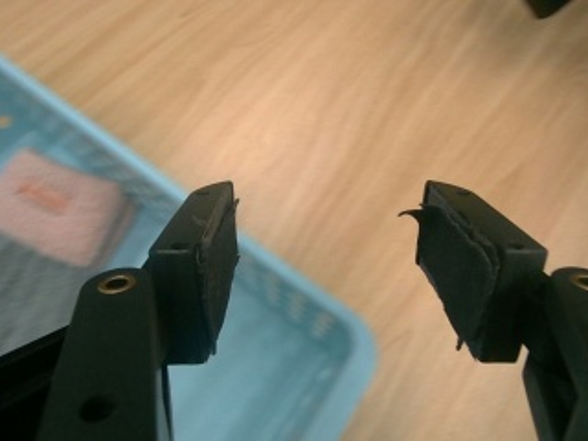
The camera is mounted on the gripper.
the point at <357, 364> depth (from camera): 16.5 cm
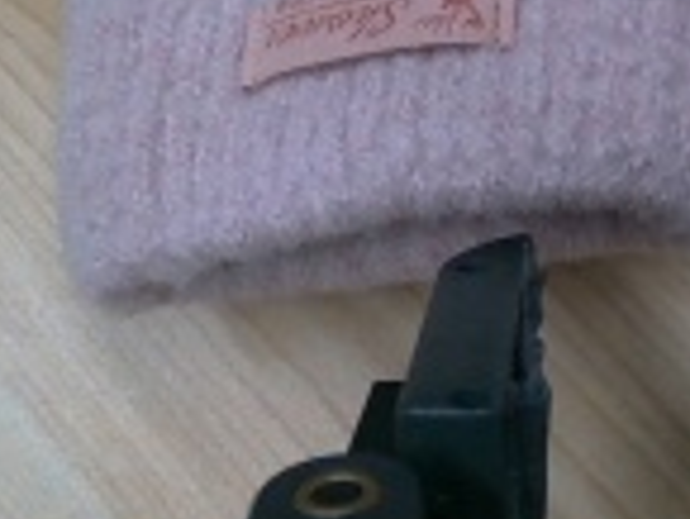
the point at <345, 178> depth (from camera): 10.4 cm
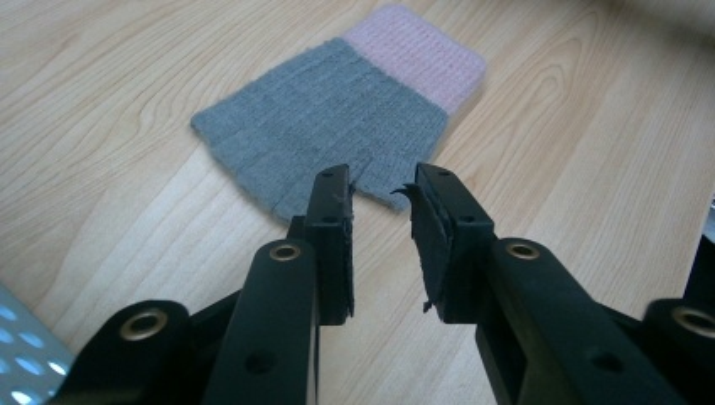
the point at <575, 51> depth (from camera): 25.8 cm
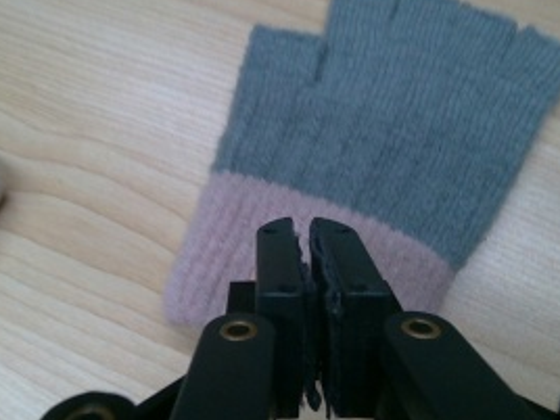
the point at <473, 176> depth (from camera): 16.3 cm
